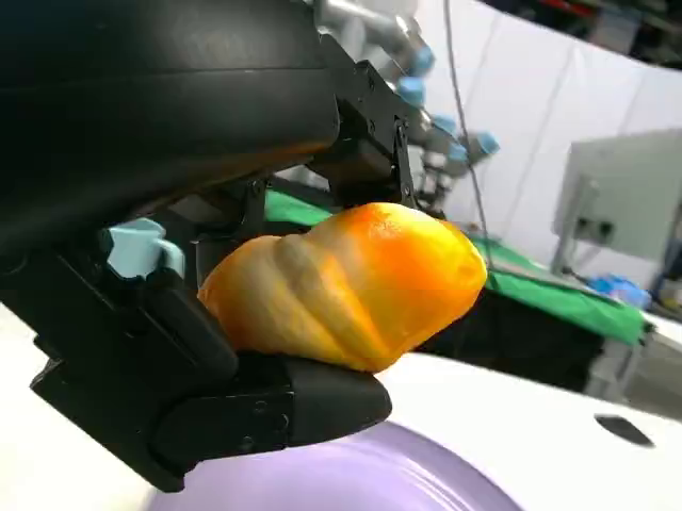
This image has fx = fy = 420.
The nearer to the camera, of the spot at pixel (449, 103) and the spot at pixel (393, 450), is the spot at pixel (393, 450).
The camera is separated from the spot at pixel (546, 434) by 0.40 meters.
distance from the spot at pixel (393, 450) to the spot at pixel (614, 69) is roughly 2.32 meters
